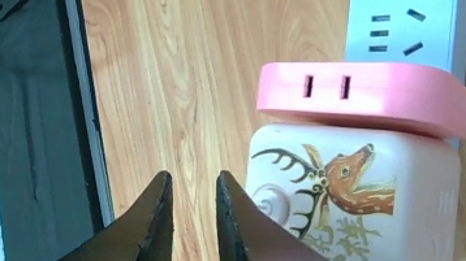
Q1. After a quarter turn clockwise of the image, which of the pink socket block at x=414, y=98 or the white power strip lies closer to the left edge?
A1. the pink socket block

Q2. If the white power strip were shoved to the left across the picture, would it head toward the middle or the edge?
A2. the middle

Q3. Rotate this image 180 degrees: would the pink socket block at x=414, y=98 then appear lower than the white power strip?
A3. no

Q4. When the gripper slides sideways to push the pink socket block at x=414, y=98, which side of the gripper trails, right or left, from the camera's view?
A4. left

